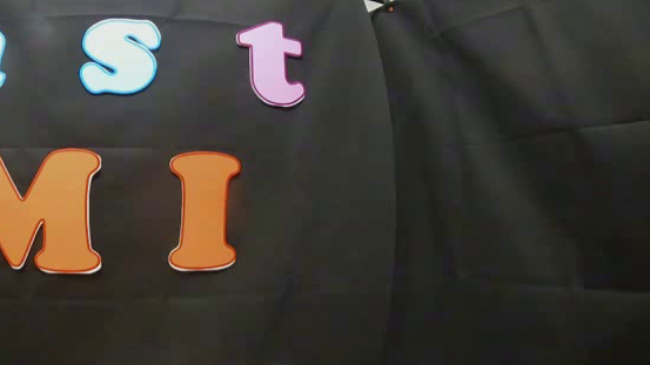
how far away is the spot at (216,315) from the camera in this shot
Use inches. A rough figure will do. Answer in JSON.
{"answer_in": 32}

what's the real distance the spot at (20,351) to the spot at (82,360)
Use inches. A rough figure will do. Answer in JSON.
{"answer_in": 6}

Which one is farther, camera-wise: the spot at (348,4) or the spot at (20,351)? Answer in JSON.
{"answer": "spot at (348,4)"}

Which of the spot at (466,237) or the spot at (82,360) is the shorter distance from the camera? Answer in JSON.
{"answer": "spot at (82,360)"}

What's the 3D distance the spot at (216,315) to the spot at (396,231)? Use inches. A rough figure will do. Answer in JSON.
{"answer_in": 23}

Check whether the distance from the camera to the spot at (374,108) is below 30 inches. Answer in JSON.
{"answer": false}

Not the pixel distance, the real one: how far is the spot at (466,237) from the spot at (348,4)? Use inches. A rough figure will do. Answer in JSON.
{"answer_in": 38}

